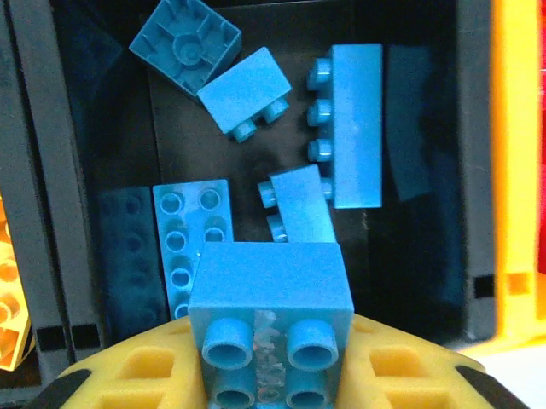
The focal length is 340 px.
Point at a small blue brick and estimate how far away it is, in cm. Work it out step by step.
Position in the image: (271, 308)
Opposite edges: (192, 325), (350, 325)
Apparent size = 350 - 192 = 158 px
Real size ~ 3.1 cm
Depth = focal length * real size / apparent size = 340 * 3.1 / 158 = 6.7 cm
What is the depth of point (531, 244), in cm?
9.2
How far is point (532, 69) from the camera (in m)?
0.086
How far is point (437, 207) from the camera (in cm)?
10.4
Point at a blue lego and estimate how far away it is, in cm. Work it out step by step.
Position in the image: (345, 78)
Opposite edges: (344, 45), (344, 208)
Apparent size = 208 - 45 = 163 px
Real size ~ 6.2 cm
Depth = focal length * real size / apparent size = 340 * 6.2 / 163 = 12.9 cm
